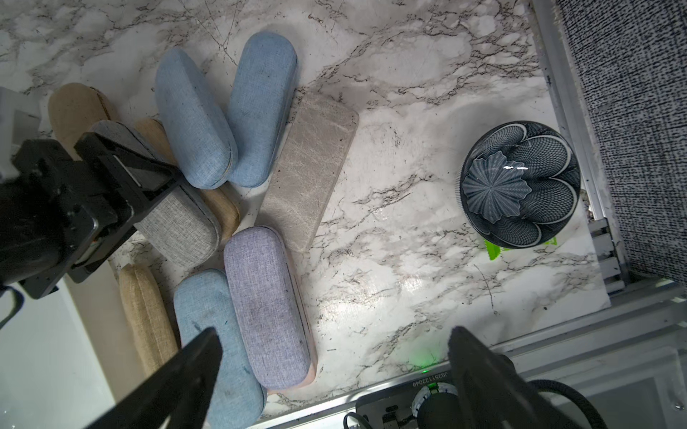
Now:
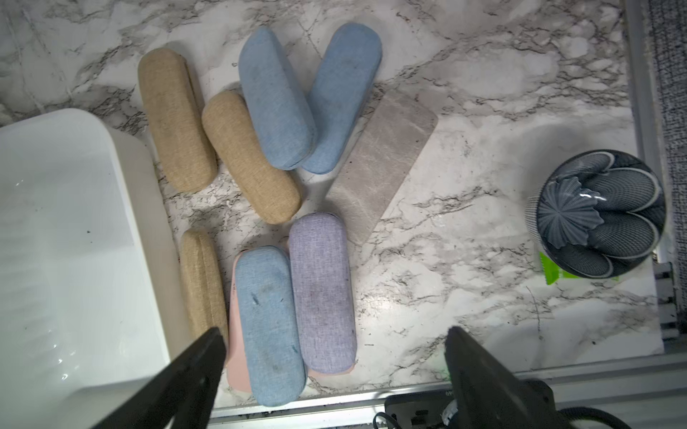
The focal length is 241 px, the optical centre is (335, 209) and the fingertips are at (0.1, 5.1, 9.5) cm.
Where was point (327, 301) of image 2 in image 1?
[268, 316]
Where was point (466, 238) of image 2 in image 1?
[410, 227]
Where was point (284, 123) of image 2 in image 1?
[198, 142]
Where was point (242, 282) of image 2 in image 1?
[182, 311]
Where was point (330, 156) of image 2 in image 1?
[258, 168]
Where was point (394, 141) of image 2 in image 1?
[319, 143]
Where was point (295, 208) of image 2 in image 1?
[232, 225]
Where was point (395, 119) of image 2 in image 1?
[316, 121]
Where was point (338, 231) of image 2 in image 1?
[271, 243]
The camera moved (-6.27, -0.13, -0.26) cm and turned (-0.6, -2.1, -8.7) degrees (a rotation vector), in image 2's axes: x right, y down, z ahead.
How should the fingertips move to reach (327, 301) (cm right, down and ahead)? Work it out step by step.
Match in image 1: (268, 316)
Lens distortion: small
Corrected for the turn = (268, 316) rotated by (0.6, 2.1, 8.7) degrees = (263, 301)
Shift in x = 263 − 327 = -64 px
Pixels from centre = 263 − 335 = -72 px
Depth = (focal length × move right − pixels from centre × move ahead) ÷ shift = (241 × (-6.27) − (-72) × (-0.26)) ÷ (-64) = (-1511.07 − 18.72) ÷ (-64) = -1529.79 ÷ (-64) = 23.9 cm
Right of the camera ≈ -0.9 cm
Down from the camera ≈ 8.5 cm
From the fingertips = (right, down, depth) − fingertips = (-0.9, 8.5, 23.9) − (0.1, 5.1, 9.5) = (-1.0, 3.4, 14.4) cm
Would closing now pinch that exact spot? no
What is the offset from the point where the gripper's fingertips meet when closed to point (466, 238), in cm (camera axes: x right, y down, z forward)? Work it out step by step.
Match in image 1: (410, 227)
Lens distortion: small
Corrected for the turn = (410, 227) rotated by (0.6, 2.1, 8.7) degrees = (416, 237)
Shift in x = 416 − 466 = -50 px
Pixels from centre = 416 − 335 = 81 px
Depth = (focal length × move right − pixels from centre × move ahead) ÷ shift = (241 × (-6.27) − 81 × (-0.26)) ÷ (-50) = (-1511.07 − (-21.06)) ÷ (-50) = -1490.01 ÷ (-50) = 29.8 cm
Right of the camera ≈ 16.3 cm
Down from the camera ≈ 3.4 cm
From the fingertips = (right, down, depth) − fingertips = (16.3, 3.4, 29.8) − (0.1, 5.1, 9.5) = (16.2, -1.7, 20.3) cm
Would closing now pinch that exact spot? no
